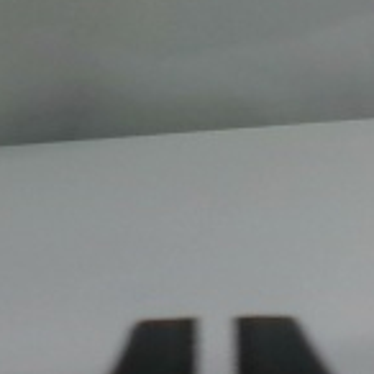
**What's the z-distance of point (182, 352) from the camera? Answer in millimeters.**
108mm or so.

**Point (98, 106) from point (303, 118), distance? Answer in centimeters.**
Close to 11.4cm.

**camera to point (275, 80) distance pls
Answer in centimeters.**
That's 62.1cm.

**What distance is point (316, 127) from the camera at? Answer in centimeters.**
Somewhere near 60.6cm.

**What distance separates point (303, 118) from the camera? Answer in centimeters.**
Estimated at 63.7cm.

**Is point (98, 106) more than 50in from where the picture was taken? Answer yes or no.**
no

